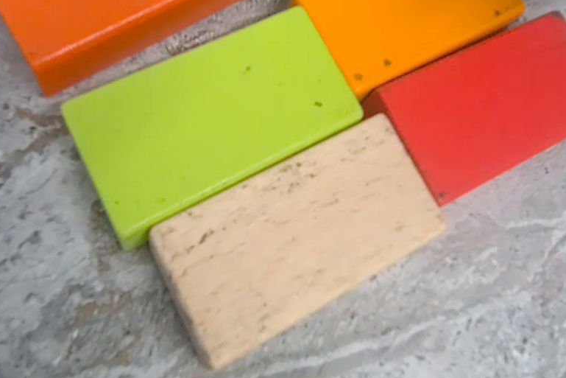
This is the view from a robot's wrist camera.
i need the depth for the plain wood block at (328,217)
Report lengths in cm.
10.1 centimetres

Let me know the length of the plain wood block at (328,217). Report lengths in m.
0.056 metres

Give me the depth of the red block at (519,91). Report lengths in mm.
115 millimetres

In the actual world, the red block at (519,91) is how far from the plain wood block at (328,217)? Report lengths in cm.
5.6 centimetres

